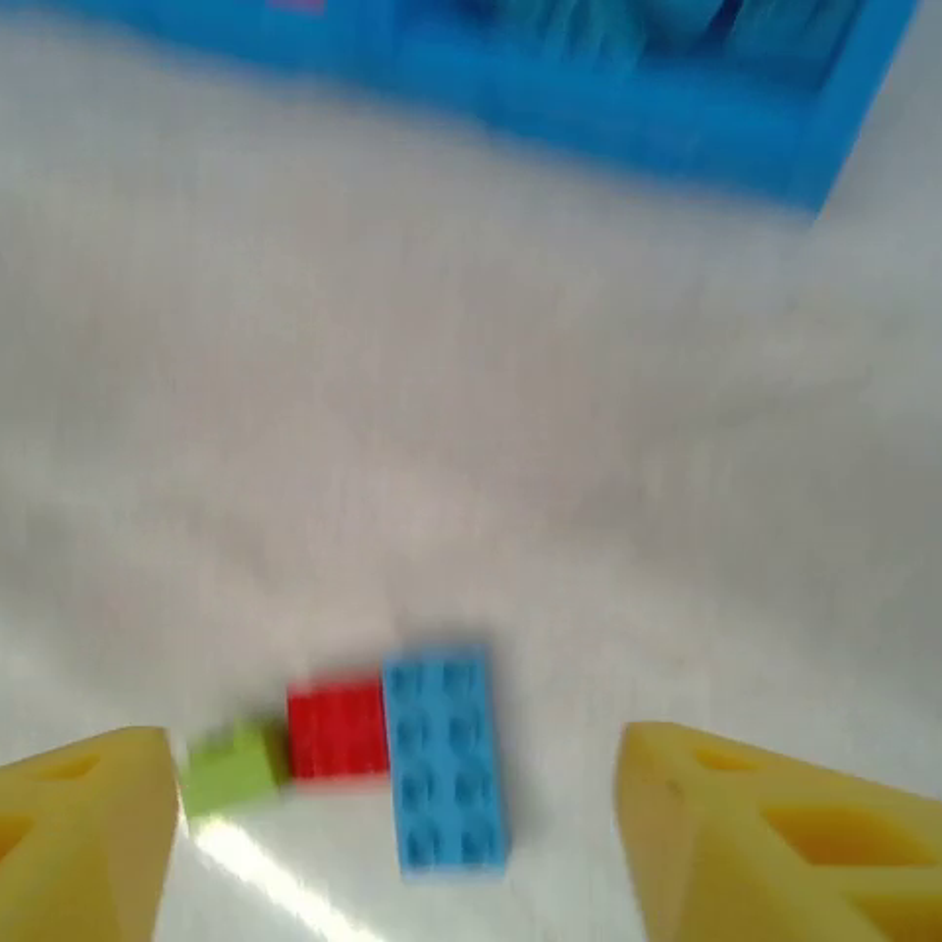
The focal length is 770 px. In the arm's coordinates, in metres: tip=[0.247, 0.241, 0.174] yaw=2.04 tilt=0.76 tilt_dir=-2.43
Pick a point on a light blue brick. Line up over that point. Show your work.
Light blue brick: pixel (446, 764)
Spot straight below the gripper: (510, 719)
Error right in the image ≈ -0.018 m
Error up in the image ≈ -0.012 m
Image right, in the arm's axes = (cos(yaw), sin(yaw)) = (cos(2.04), sin(2.04)) = (-0.452, 0.892)
Image up, in the arm's axes = (-sin(yaw), cos(yaw)) = (-0.892, -0.452)
Move = error right · image right + error up · image up = -0.018 · (-0.452, 0.892) + (-0.012) · (-0.892, -0.452) = (0.019, -0.011) m
Target = tip + move = (0.247, 0.241) + (0.019, -0.011) = (0.266, 0.230) m
Length of the move = √(0.019² + (-0.011)²) = 0.022 m
Already lined up (within 0.02 m)? 0.022 ≥ 0.02, so no
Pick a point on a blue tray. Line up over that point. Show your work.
Blue tray: pixel (646, 120)
Spot straight below the gripper: (510, 719)
Error right in the image ≈ 0.054 m
Error up in the image ≈ 0.171 m
Image right, in the arm's axes = (cos(yaw), sin(yaw)) = (cos(2.04), sin(2.04)) = (-0.452, 0.892)
Image up, in the arm's axes = (-sin(yaw), cos(yaw)) = (-0.892, -0.452)
Move = error right · image right + error up · image up = 0.054 · (-0.452, 0.892) + 0.171 · (-0.892, -0.452) = (-0.177, -0.029) m
Target = tip + move = (0.247, 0.241) + (-0.177, -0.029) = (0.070, 0.212) m
Length of the move = √((-0.177)² + (-0.029)²) = 0.179 m
Already lined up (within 0.02 m)? 0.179 ≥ 0.02, so no
